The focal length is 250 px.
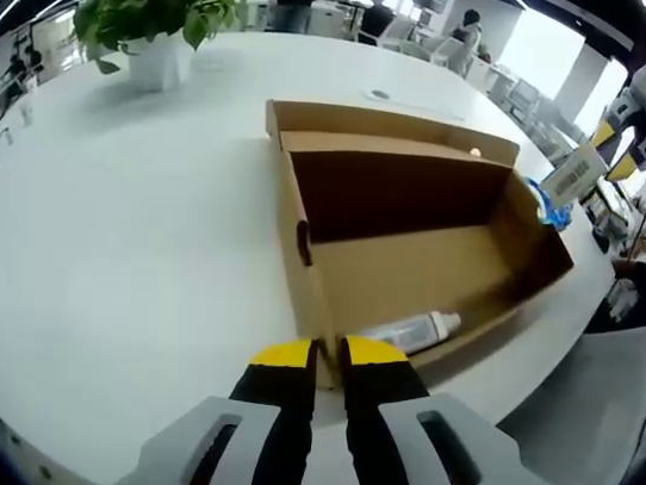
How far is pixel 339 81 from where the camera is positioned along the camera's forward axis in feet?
1.562

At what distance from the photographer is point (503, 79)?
115.55 inches

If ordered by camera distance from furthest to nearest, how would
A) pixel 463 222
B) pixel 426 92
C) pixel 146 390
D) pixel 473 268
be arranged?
pixel 426 92, pixel 463 222, pixel 473 268, pixel 146 390

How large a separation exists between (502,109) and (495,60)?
1.084m

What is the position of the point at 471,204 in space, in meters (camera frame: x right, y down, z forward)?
(0.190, -0.047, 0.280)

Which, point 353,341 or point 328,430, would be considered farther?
point 328,430

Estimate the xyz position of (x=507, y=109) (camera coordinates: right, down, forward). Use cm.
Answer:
(336.8, -238.1, 319.1)

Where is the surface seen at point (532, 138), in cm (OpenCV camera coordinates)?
(216.4, -103.1, 175.9)

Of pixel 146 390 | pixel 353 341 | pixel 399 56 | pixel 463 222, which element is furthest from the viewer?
pixel 399 56

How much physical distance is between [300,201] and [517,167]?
0.601m

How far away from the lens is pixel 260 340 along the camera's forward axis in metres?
0.182

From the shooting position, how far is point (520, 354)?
0.205 m

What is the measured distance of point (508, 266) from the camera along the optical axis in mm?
270

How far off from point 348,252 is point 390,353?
15.0 cm

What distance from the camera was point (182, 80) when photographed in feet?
1.255

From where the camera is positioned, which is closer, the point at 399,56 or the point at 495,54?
the point at 399,56

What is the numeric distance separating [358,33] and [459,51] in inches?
56.95

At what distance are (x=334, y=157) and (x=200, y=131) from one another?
9.26 inches

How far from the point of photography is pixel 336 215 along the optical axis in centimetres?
23.3

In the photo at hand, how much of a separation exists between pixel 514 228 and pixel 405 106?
355 millimetres

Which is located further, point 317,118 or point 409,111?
point 409,111

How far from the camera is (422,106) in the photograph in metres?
0.497

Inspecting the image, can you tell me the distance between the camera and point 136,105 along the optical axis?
0.323 metres
